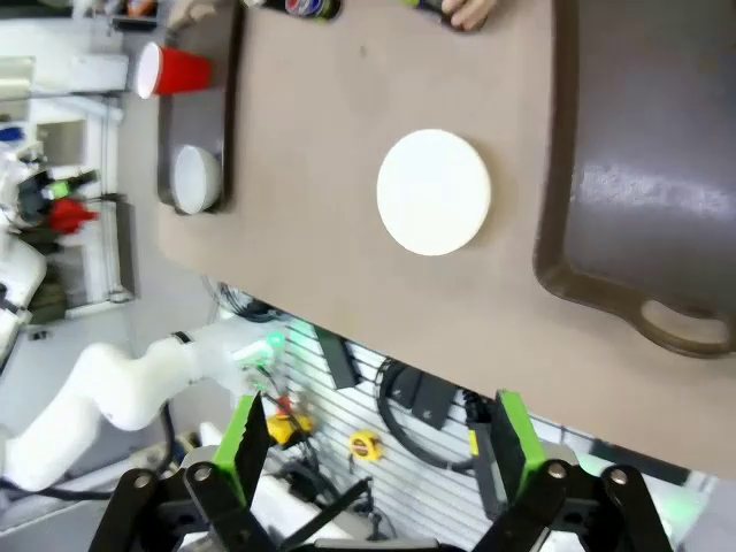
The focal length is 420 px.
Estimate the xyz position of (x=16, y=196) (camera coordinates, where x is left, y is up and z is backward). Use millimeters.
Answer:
(667, 166, -562)

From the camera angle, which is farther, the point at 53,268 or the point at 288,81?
the point at 53,268

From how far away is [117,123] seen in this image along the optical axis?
3224 millimetres

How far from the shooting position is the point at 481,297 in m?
0.41

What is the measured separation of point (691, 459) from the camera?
28.5 centimetres

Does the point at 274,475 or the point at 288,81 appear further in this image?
the point at 274,475

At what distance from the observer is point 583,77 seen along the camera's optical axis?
0.29m

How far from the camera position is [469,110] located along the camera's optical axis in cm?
37.0

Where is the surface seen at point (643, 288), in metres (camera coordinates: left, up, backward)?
(-0.225, -0.002, -0.299)

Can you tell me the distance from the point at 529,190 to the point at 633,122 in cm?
11.4

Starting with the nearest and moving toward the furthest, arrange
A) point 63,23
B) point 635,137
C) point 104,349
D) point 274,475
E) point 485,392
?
point 635,137, point 485,392, point 104,349, point 274,475, point 63,23

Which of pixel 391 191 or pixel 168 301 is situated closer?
pixel 391 191

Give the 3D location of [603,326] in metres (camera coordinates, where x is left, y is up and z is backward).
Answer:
(-0.203, -0.036, -0.330)

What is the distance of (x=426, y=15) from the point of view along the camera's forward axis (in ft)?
1.22

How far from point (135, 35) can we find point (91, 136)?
3.307ft

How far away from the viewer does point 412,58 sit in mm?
395

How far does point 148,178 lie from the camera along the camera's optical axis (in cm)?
293.4

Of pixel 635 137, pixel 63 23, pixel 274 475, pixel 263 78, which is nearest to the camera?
pixel 635 137

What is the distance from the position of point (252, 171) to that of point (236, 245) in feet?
0.43

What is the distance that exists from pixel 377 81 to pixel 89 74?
3.71 meters

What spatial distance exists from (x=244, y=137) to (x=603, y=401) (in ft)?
1.96

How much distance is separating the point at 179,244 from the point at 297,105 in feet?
1.49

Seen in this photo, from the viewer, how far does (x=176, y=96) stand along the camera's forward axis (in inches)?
28.53
